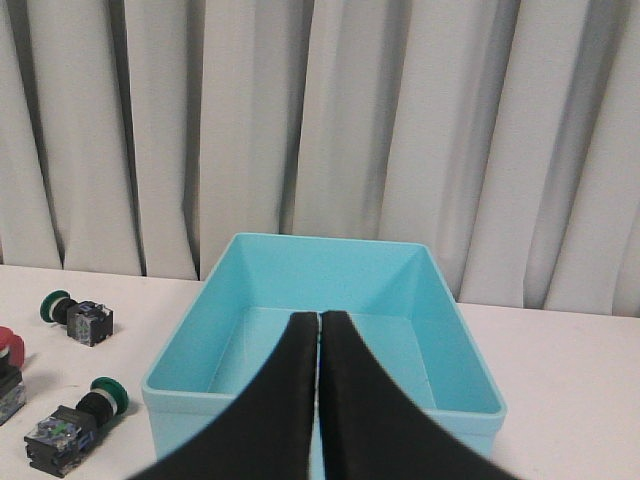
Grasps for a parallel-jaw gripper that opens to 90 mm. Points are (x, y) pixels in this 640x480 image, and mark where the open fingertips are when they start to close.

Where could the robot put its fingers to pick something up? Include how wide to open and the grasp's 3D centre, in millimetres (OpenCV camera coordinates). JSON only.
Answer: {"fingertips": [[63, 344], [114, 316]], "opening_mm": 67, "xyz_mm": [-249, 112, 546]}

